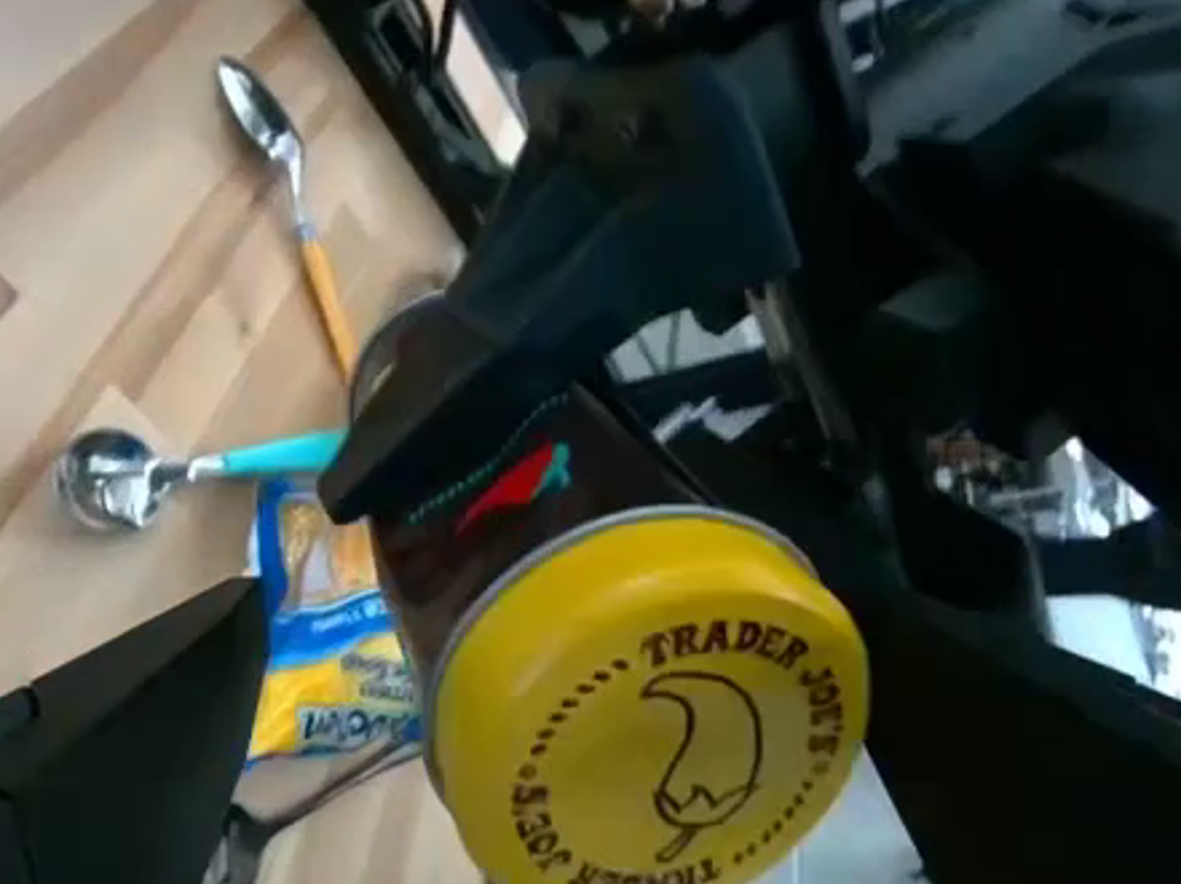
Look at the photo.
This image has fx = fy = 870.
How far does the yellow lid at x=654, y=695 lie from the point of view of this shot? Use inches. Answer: I'd say 3.3 inches.
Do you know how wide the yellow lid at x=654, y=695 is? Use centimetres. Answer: 4.4 centimetres, roughly.
